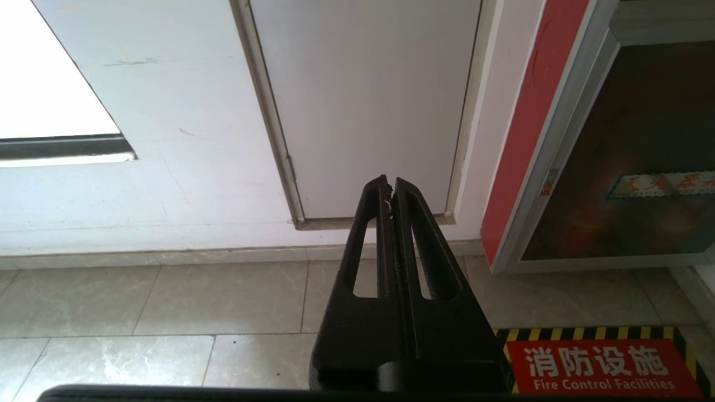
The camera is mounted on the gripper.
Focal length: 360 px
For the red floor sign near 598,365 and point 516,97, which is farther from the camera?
The red floor sign near 598,365 is the more distant one.
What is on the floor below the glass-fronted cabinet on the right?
A rectangular sign with writing in Chinese and English is on the floor below it.
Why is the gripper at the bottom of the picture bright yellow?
It isn't yellow; it's black.
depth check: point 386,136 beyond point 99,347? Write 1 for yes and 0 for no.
0
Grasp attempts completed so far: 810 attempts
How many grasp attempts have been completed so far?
810 attempts
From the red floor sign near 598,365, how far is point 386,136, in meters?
That's roughly 0.973 m.
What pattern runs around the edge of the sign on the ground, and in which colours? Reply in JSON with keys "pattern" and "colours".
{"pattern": "diagonal stripes", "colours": ["black", "yellow"]}
